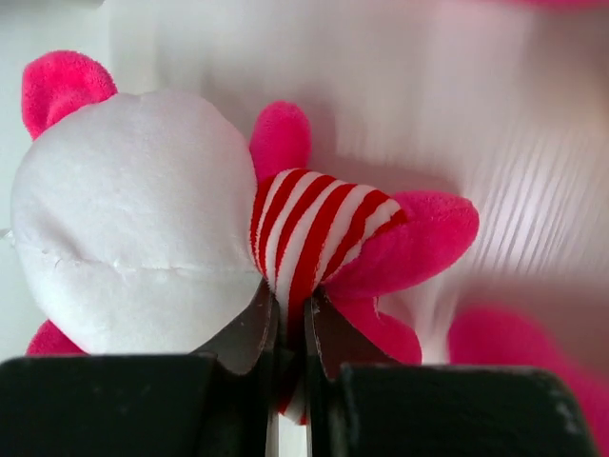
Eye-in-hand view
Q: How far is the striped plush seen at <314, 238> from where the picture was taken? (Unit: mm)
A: It's roughly 121 millimeters from the lens.
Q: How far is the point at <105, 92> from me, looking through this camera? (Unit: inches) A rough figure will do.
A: 6 inches.
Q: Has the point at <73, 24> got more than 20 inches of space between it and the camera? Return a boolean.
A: false
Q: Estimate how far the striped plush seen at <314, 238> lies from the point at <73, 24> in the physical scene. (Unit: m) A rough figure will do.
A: They're about 0.22 meters apart.
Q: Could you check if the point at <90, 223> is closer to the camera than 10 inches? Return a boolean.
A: true
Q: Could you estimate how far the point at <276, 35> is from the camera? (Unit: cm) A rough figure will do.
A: I'd estimate 19 centimeters.
